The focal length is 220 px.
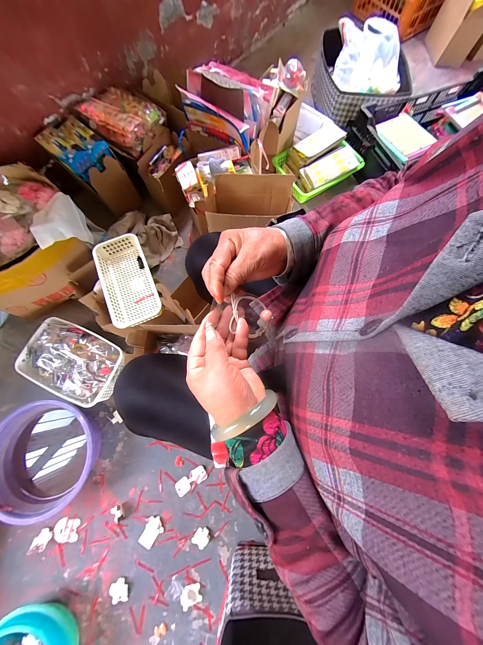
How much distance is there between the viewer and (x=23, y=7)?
0.605 metres

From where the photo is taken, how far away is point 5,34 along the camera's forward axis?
60.3 cm

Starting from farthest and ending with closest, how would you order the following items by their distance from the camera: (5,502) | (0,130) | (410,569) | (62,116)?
(62,116)
(0,130)
(5,502)
(410,569)

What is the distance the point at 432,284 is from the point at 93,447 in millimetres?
813

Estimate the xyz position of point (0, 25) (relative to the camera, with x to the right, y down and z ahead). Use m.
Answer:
(-0.641, -0.790, 0.587)

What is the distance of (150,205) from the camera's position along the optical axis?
966mm

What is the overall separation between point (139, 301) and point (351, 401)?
1.990ft

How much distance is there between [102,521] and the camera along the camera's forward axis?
25.25 inches

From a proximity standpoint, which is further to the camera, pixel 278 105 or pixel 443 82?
pixel 443 82

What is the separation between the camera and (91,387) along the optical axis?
66.2 centimetres

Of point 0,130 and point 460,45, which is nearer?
point 0,130

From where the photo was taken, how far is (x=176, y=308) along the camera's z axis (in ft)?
2.219

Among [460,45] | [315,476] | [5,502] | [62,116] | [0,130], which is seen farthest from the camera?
[460,45]

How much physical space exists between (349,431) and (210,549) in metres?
0.747

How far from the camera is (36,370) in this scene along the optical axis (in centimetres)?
68.6

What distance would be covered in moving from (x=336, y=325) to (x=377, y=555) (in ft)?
0.486

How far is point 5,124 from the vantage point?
0.683 m

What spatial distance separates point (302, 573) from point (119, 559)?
0.735 meters

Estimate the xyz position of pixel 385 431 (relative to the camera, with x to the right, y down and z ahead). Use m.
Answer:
(0.089, 0.067, 0.136)

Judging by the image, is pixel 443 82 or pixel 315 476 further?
pixel 443 82

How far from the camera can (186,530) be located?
0.634 metres

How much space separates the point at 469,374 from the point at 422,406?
0.123 ft

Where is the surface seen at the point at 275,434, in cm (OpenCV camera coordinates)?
(3.2, 10.3, 20.5)
